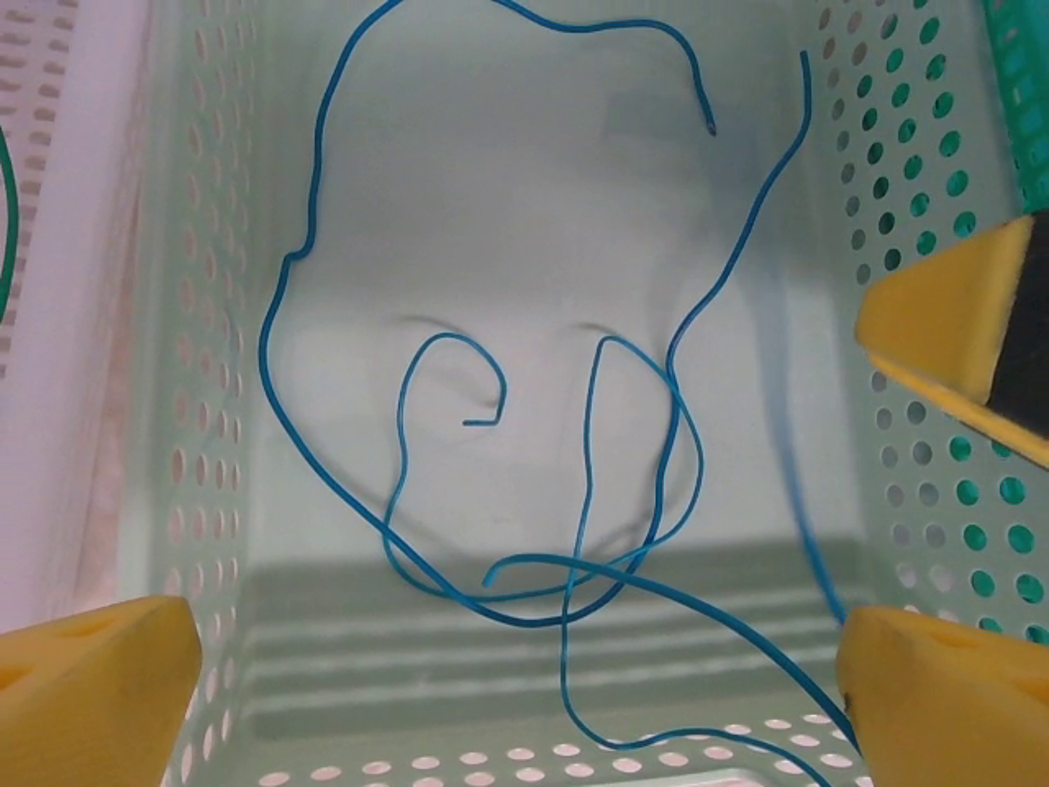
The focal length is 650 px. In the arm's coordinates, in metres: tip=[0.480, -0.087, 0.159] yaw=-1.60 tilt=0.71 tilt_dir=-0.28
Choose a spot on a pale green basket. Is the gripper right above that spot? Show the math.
Pale green basket: pixel (213, 410)
Going straight down, the gripper lands at: (434, 583)
Error right in the image ≈ -0.069 m
Error up in the image ≈ 0.050 m
Image right, in the arm's axes = (cos(yaw), sin(yaw)) = (cos(-1.60), sin(-1.60)) = (-0.029, -1.000)
Image up, in the arm's axes = (-sin(yaw), cos(yaw)) = (1.000, -0.029)
Move = error right · image right + error up · image up = -0.069 · (-0.029, -1.000) + 0.050 · (1.000, -0.029) = (0.052, 0.068) m
Goal = tip + move = (0.480, -0.087) + (0.052, 0.068) = (0.532, -0.019) m
Length of the move = √(0.052² + 0.068²) = 0.086 m
Lined up (within 0.02 m)? 0.086 ≥ 0.02, so no
